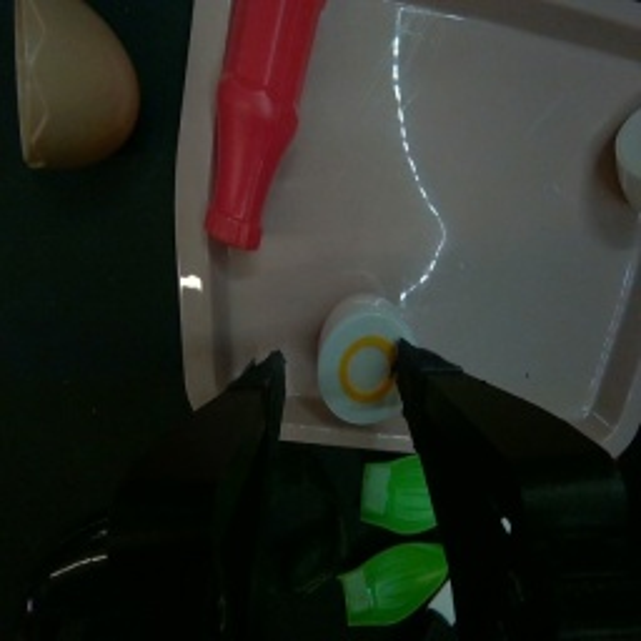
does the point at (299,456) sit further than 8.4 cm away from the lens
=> Yep
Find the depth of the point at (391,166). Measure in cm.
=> ~16.5 cm
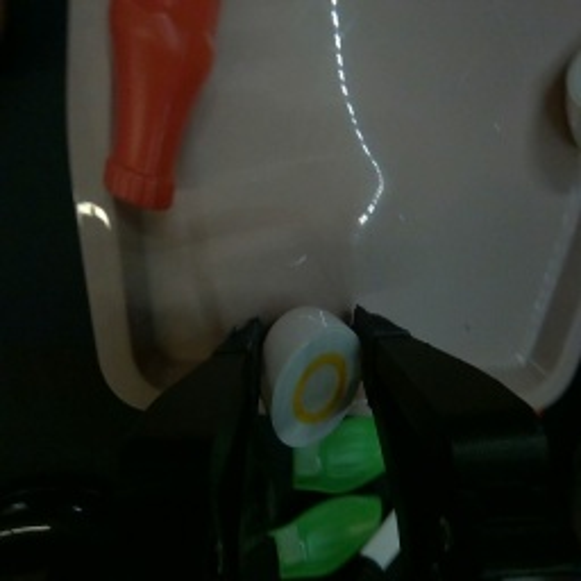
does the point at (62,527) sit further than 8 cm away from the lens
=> Yep
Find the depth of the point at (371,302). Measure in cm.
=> ~15.4 cm
